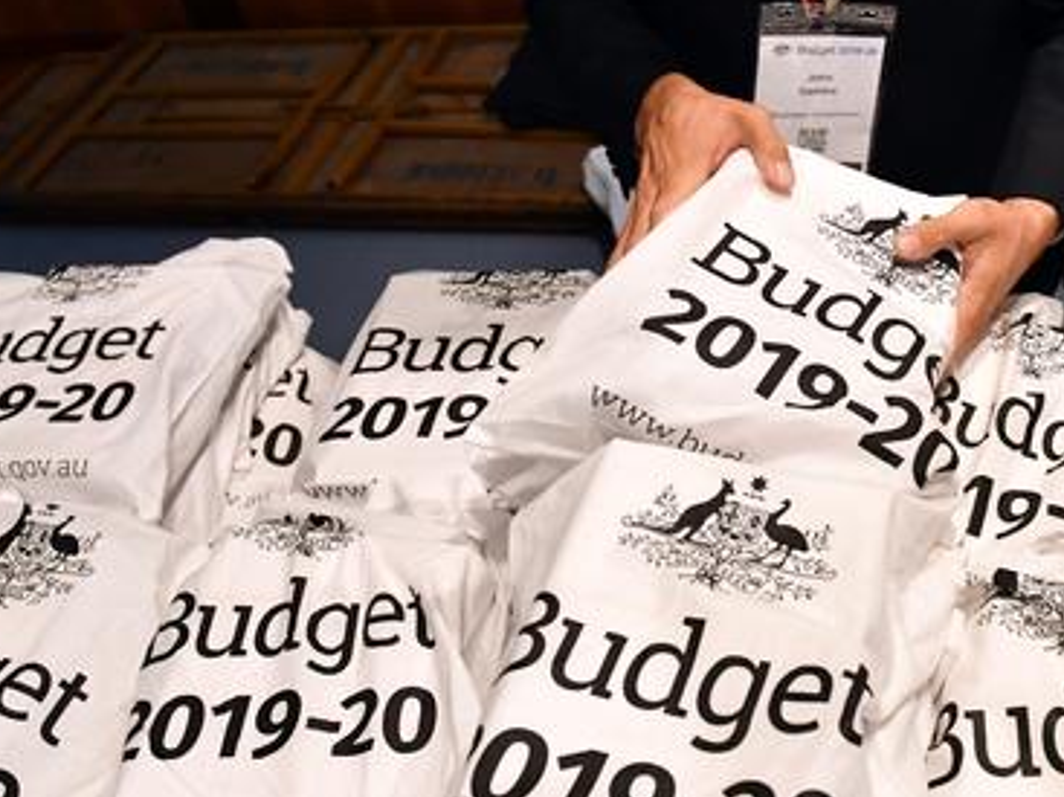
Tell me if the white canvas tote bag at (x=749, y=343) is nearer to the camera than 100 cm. Nope.
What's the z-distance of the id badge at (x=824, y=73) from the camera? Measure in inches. 61.0 in.
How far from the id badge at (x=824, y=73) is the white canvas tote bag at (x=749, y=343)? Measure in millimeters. 285 mm.
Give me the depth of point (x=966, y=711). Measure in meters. 1.288 m.
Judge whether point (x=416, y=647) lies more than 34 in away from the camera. Yep.
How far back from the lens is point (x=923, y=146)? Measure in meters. 1.661 m.
